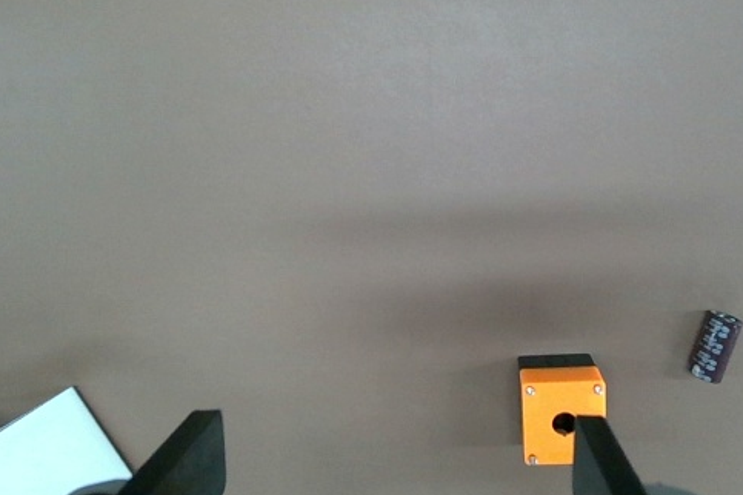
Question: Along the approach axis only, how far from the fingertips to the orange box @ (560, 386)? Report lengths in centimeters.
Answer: 34 centimeters

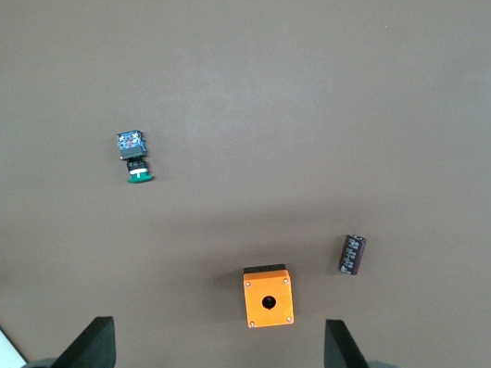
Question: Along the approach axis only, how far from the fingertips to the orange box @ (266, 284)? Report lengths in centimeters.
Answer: 38 centimeters

